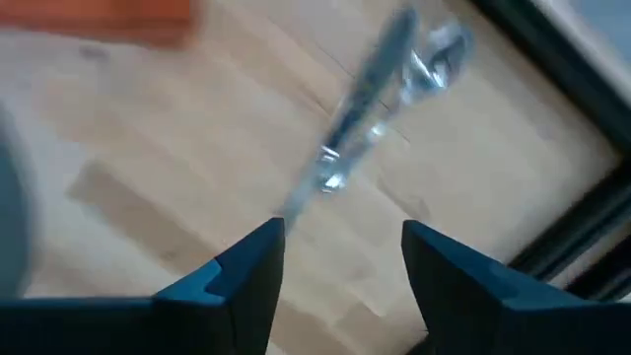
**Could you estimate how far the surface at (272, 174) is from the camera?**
10.1 inches

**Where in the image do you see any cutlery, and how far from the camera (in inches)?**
(375, 109), 9.6 inches

